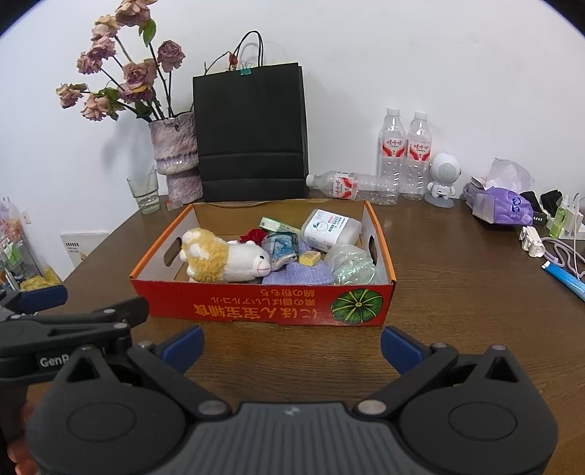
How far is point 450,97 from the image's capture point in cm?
51.1

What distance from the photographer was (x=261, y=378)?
11.03 inches

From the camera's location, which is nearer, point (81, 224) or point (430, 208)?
point (430, 208)

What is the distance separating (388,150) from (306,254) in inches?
14.92

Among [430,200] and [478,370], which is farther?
[430,200]

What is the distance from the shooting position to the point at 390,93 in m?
0.545

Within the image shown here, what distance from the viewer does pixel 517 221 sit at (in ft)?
1.544

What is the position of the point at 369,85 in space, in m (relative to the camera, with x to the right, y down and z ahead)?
(0.184, -0.438, 0.543)

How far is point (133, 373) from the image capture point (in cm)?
7.4

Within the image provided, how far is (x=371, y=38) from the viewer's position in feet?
1.526

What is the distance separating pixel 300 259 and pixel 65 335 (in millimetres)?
329

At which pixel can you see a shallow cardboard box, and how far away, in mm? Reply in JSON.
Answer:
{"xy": [263, 311], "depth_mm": 325}

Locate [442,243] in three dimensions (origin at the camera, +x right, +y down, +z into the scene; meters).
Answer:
(0.295, -0.041, 0.482)

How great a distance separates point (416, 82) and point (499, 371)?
0.696 m

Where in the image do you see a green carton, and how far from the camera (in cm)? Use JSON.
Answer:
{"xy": [276, 224], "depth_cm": 43.8}

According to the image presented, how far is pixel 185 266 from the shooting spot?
1.498ft

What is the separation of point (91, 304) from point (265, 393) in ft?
1.166

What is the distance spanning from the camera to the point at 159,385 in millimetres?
62
